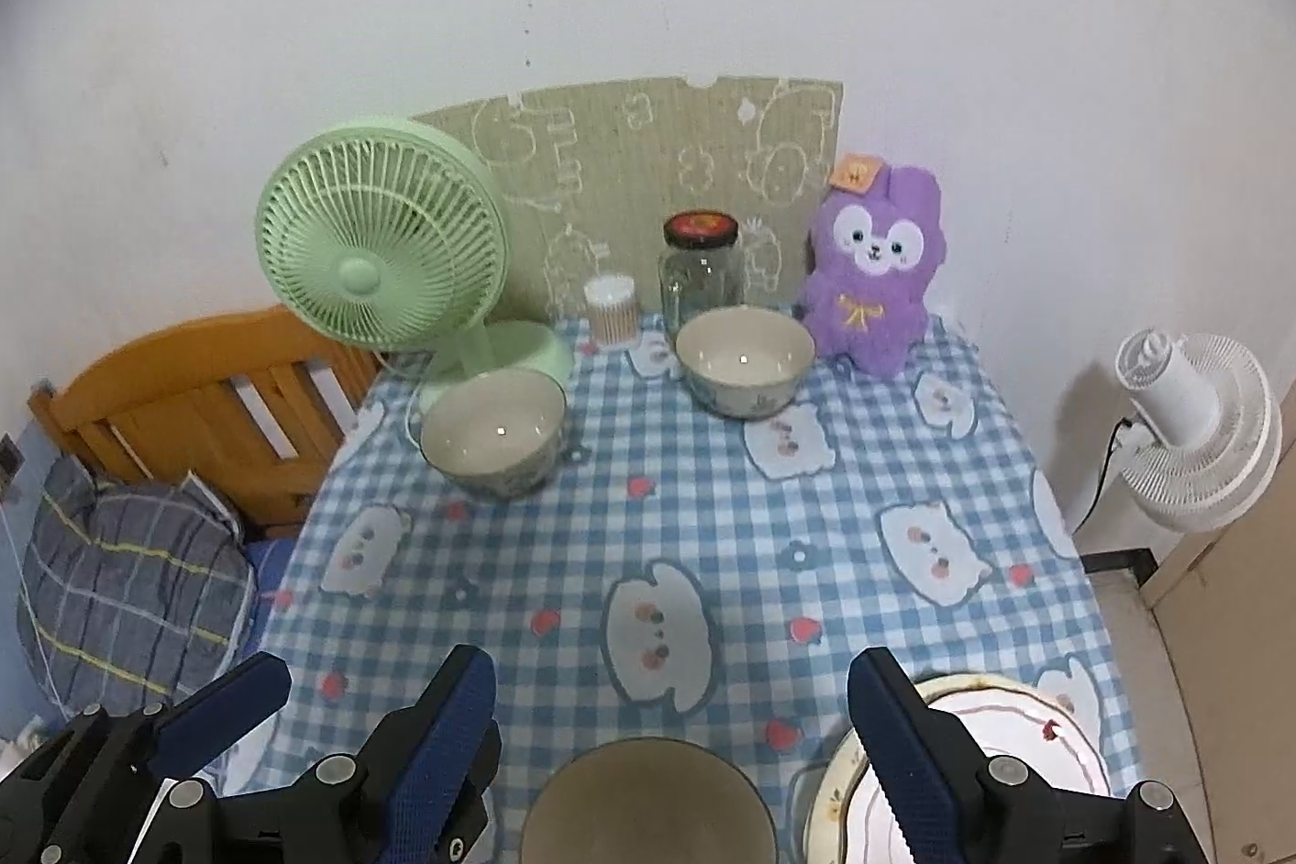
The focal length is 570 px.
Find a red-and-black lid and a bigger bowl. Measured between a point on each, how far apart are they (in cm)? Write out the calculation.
Red-and-black lid: pixel (686, 230), depth ≈ 48.5 cm
Bigger bowl: pixel (747, 359), depth ≈ 52.4 cm
Difference in the image plane ≈ 13.2 cm
Depth difference = 52.4 - 48.5 = 3.9 cm
Distance = √(difference in the image plane² + depth difference²) = √(13.2² + 3.9²) = 13.8 cm
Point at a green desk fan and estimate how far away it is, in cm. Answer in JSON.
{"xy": [381, 230], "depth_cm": 31.8}
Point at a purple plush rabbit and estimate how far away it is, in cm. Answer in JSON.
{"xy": [875, 243], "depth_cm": 47.4}
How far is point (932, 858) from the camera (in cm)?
6.9
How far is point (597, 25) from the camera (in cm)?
37.6
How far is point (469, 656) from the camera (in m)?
0.107
